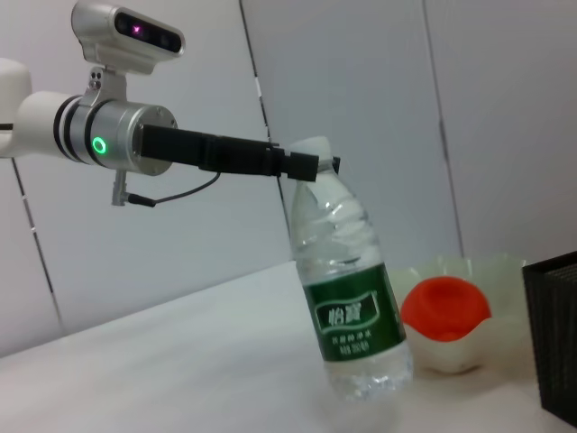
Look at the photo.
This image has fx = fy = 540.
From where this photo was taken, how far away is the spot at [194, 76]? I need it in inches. 35.2 inches from the camera.
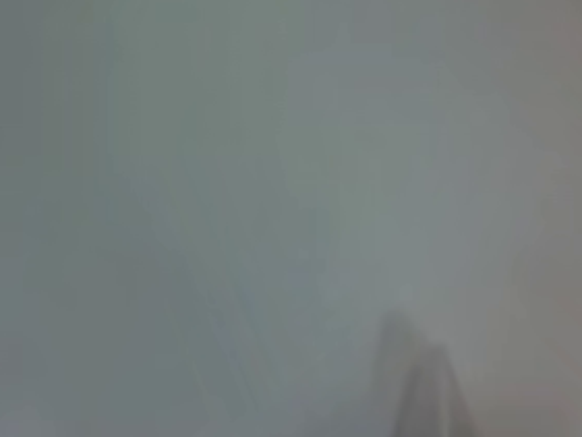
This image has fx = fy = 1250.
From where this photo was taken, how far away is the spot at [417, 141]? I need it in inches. 9.1 inches from the camera.
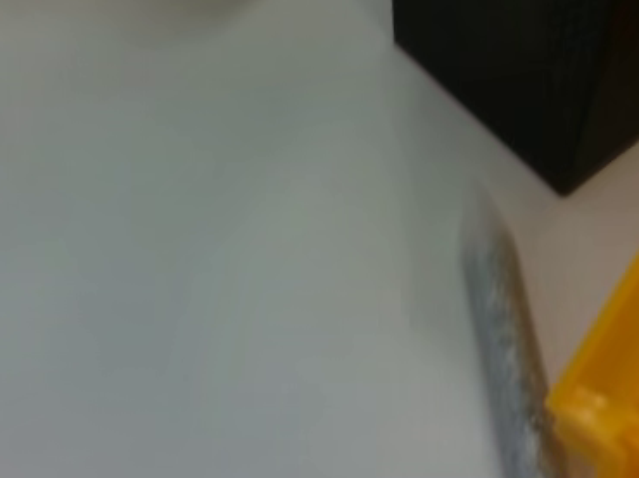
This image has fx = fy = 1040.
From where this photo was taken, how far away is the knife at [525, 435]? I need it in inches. 9.7 inches from the camera.
